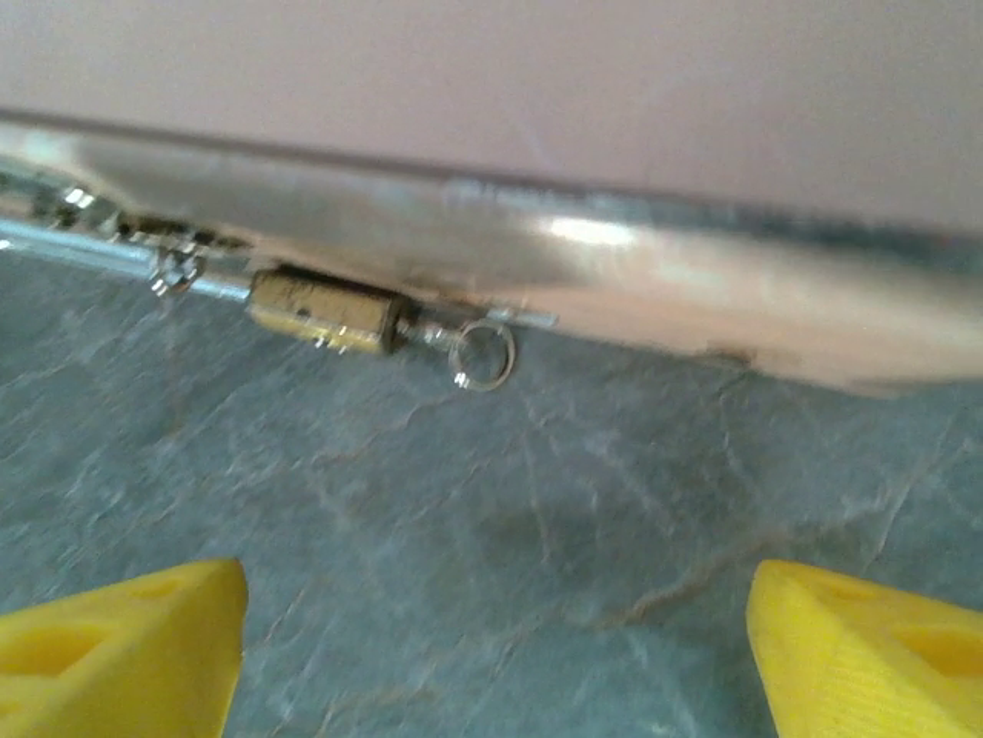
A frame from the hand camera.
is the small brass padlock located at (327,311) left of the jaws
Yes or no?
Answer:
Yes.
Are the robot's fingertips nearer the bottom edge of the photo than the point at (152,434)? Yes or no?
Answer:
Yes.
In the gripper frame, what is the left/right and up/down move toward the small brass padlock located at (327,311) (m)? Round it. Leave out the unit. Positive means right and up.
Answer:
[-0.03, 0.03]
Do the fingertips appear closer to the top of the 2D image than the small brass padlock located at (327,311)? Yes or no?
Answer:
No.
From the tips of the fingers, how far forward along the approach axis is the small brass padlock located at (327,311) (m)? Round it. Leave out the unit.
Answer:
0.04
